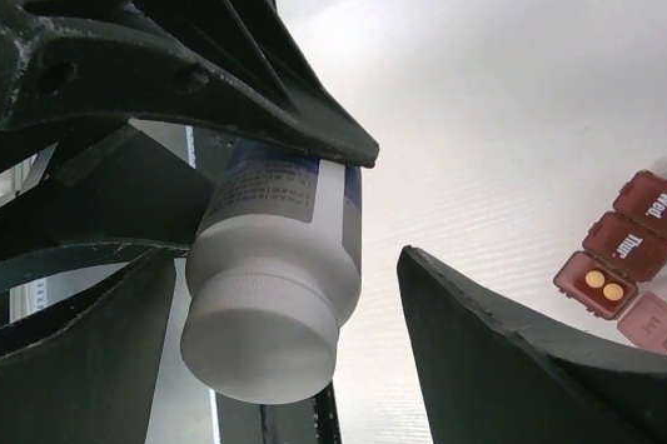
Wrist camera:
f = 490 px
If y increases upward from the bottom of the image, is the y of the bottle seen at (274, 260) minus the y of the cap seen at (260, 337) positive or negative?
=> positive
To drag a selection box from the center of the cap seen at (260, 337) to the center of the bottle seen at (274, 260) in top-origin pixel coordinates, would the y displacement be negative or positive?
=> negative
